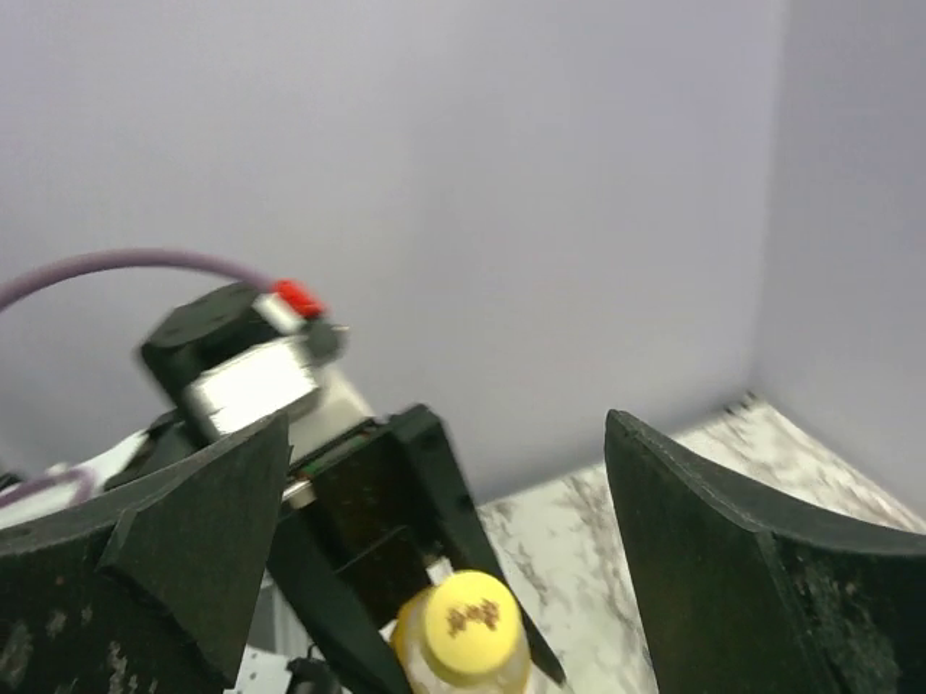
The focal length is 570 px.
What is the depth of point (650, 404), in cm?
92.9
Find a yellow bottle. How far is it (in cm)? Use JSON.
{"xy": [457, 636], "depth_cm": 16.7}
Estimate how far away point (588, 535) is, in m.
0.799
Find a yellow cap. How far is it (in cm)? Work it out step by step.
Location: (470, 610)
Edge pixels: (425, 629), (520, 624)
Apparent size = sqrt((520 - 425)^2 + (629 - 624)^2) = 95 px
Physical size ≈ 2.9 cm
Distance from the camera = focal length * physical size / apparent size = 570 * 2.9 / 95 = 17.4 cm
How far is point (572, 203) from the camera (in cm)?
70.5
